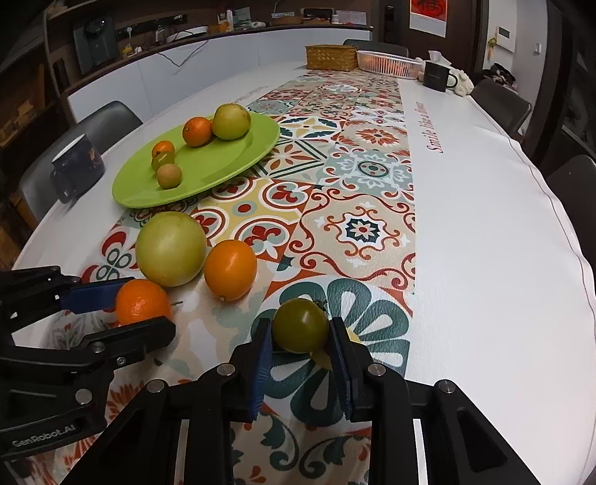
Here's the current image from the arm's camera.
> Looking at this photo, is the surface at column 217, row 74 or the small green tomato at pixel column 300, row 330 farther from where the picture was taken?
The surface at column 217, row 74.
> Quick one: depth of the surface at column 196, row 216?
19.8 cm.
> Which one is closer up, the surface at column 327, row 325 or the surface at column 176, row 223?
The surface at column 327, row 325.
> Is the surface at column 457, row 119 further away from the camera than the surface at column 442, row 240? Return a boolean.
True
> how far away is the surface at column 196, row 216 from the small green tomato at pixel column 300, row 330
14.7 cm.
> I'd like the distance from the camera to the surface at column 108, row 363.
6.7 cm.
